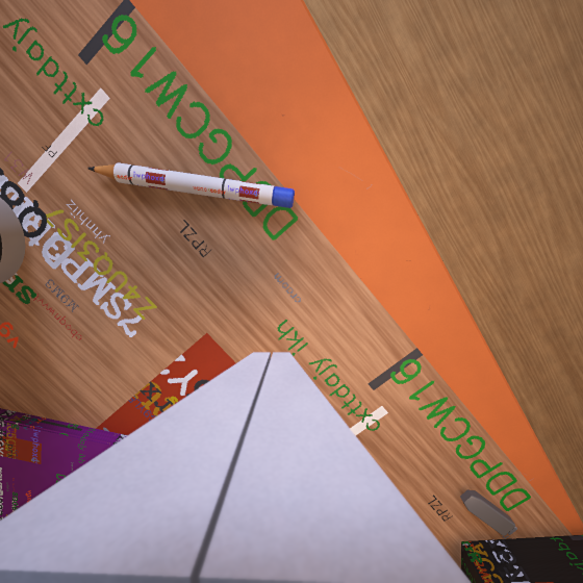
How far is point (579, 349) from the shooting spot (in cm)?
86.0

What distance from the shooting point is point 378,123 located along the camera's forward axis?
29.59 inches

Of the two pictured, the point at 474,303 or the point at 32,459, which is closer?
the point at 32,459

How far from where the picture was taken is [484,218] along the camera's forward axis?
0.792m

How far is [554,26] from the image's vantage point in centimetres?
69.5

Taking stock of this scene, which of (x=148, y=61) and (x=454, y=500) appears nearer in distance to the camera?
(x=148, y=61)

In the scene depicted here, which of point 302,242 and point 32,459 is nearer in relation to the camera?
point 302,242

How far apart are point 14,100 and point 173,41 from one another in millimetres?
101

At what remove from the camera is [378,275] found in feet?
0.612

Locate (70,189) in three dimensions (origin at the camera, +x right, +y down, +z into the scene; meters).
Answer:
(-0.137, -0.063, 0.181)

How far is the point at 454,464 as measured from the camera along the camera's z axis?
0.212 m

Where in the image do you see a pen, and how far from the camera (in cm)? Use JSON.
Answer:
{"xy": [198, 184], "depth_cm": 16.7}

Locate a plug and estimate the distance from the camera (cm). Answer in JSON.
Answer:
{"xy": [488, 512], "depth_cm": 21.0}

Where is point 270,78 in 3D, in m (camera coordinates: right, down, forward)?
(-0.012, -0.121, 0.165)

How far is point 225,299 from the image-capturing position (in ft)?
0.630

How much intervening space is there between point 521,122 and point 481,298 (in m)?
0.460

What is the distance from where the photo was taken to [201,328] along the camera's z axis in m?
0.197

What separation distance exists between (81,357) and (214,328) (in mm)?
98

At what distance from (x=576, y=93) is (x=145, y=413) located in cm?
112.1
